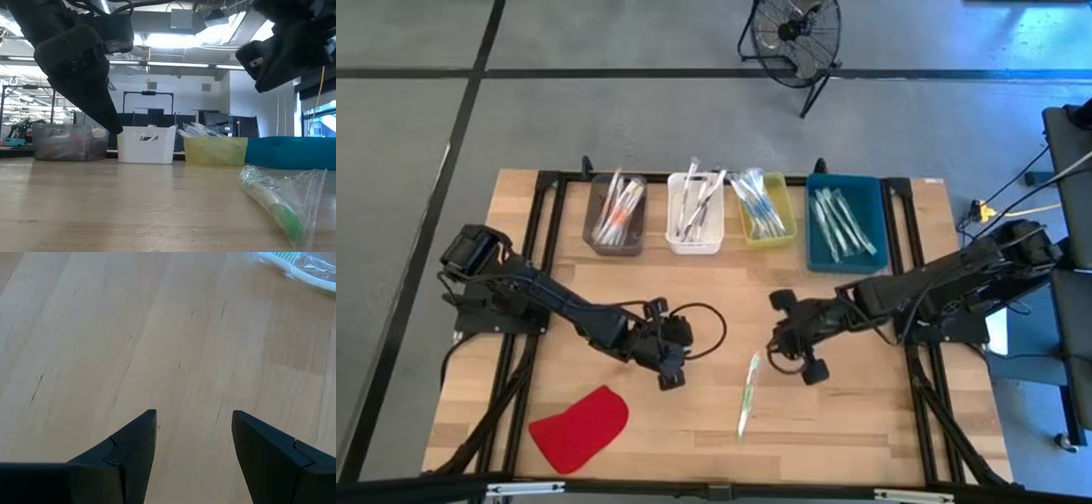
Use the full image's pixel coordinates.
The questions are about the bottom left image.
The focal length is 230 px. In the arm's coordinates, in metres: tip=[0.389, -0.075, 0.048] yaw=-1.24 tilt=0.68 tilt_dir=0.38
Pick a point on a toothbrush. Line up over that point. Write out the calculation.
Toothbrush: at (325, 284)
Spot straight below the gripper: (191, 431)
Offset right in the picture ~ 0.111 m
Offset up in the picture ~ 0.113 m
Picture right, in the arm's axes = (cos(yaw), sin(yaw)) = (cos(-1.24), sin(-1.24)) = (0.325, -0.946)
Picture up, in the arm's axes = (-sin(yaw), cos(yaw)) = (0.946, 0.325)
Move = offset right * picture right + offset up * picture up = 0.111 * (0.325, -0.946) + 0.113 * (0.946, 0.325) = (0.143, -0.068) m
Goal = tip + move = (0.389, -0.075) + (0.143, -0.068) = (0.532, -0.143) m
Length of the move = sqrt(0.143**2 + (-0.068)**2) = 0.158 m
Lined up already (within 0.02 m)? 0.158 >= 0.02, so no
